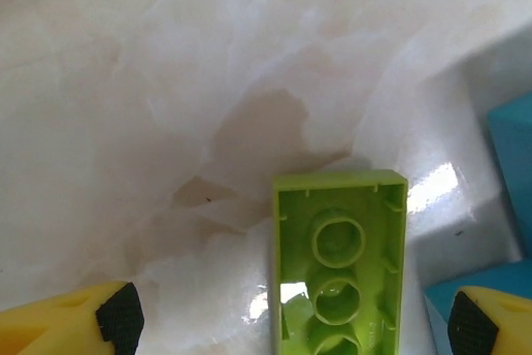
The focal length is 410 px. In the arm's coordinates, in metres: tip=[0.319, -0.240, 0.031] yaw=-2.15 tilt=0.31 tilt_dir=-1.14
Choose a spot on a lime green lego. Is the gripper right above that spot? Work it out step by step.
Lime green lego: pixel (340, 220)
Where the gripper would land: (286, 278)
Offset right in the picture ≈ 0.012 m
Offset up in the picture ≈ 0.018 m
Picture right, in the arm's axes = (cos(yaw), sin(yaw)) = (cos(-2.15), sin(-2.15)) = (-0.547, -0.837)
Picture up, in the arm's axes = (-sin(yaw), cos(yaw)) = (0.837, -0.547)
Move = offset right * picture right + offset up * picture up = 0.012 * (-0.547, -0.837) + 0.018 * (0.837, -0.547) = (0.009, -0.020) m
Target = tip + move = (0.319, -0.240) + (0.009, -0.020) = (0.328, -0.260) m
Distance to move = sqrt(0.009^2 + (-0.020)^2) = 0.022 m
Lined up (within 0.02 m)? 0.022 >= 0.02, so no
